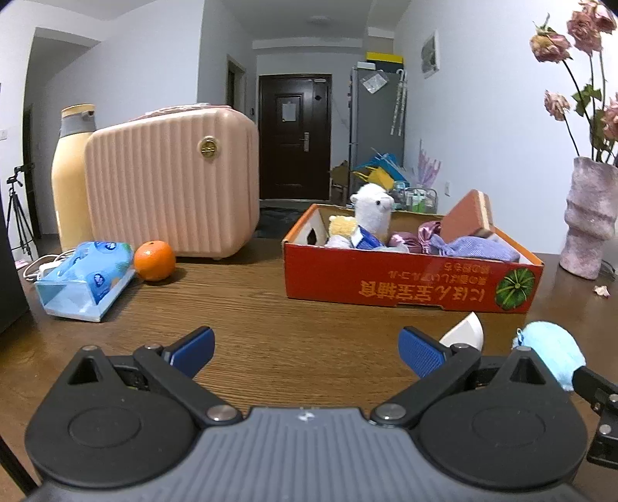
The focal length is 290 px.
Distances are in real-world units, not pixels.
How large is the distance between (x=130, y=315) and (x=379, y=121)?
114.72 inches

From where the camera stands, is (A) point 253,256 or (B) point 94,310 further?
(A) point 253,256

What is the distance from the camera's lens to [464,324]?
0.778ft

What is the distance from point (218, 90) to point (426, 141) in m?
2.222

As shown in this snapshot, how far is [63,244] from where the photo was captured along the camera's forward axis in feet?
1.466

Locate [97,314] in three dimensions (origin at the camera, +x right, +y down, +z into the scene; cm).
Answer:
(-24.5, 6.6, 26.7)

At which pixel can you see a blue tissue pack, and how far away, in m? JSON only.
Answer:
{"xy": [87, 280], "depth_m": 0.255}

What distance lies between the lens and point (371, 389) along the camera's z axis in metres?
0.212

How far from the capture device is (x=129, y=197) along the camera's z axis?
0.395 metres

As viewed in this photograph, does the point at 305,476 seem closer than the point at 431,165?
Yes

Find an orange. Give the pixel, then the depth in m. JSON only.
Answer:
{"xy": [155, 261], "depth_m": 0.356}

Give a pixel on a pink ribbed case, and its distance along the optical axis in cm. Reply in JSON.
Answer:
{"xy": [172, 182], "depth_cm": 38.6}

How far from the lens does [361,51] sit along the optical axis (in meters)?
3.611

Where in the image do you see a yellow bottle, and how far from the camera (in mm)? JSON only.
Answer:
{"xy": [72, 174], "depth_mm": 396}

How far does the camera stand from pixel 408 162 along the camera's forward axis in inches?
100.48

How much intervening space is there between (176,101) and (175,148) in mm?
2488

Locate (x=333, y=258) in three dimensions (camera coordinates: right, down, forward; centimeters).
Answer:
(2.9, 0.0, 31.4)

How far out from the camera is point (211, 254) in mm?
429

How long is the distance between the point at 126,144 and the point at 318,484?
1.582ft

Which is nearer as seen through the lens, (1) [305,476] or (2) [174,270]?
(1) [305,476]

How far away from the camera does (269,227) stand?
1.250 meters

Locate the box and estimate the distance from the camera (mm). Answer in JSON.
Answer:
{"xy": [410, 278], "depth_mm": 307}
